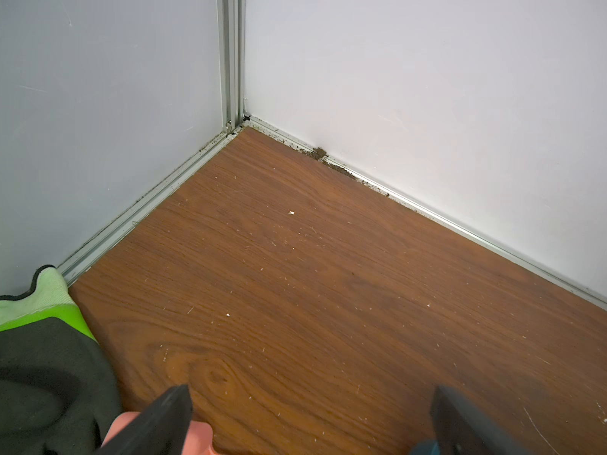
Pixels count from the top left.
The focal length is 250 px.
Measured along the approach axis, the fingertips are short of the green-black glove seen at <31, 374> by 9 cm.
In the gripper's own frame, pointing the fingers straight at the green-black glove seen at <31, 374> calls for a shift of 25 cm to the left and 11 cm down.
